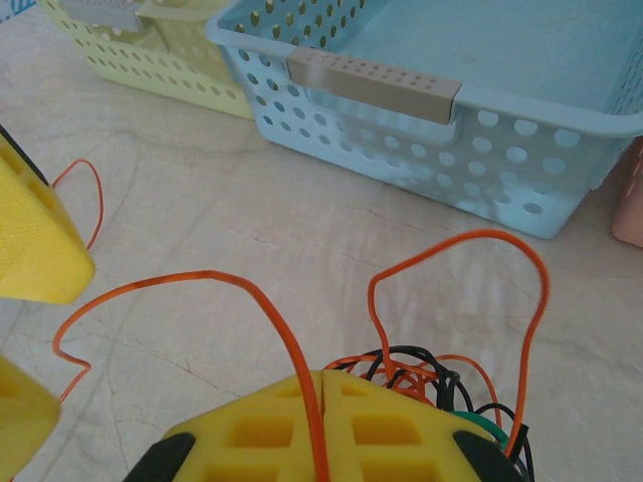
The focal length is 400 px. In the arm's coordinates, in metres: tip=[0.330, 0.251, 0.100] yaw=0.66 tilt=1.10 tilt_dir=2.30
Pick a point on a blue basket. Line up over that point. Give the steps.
Blue basket: at (452, 100)
Going straight down, the gripper lands at: (351, 450)
Gap right in the picture ≈ 0.051 m
Gap up in the picture ≈ 0.103 m
Picture right, in the arm's axes = (cos(yaw), sin(yaw)) = (cos(0.66), sin(0.66)) = (0.790, 0.613)
Picture up, in the arm's axes = (-sin(yaw), cos(yaw)) = (-0.613, 0.790)
Move = gap right * picture right + gap up * picture up = 0.051 * (0.790, 0.613) + 0.103 * (-0.613, 0.790) = (-0.023, 0.113) m
Goal = tip + move = (0.330, 0.251) + (-0.023, 0.113) = (0.307, 0.364) m
Distance to move = sqrt((-0.023)^2 + 0.113^2) = 0.115 m
Already lined up (within 0.02 m)? 0.115 >= 0.02, so no
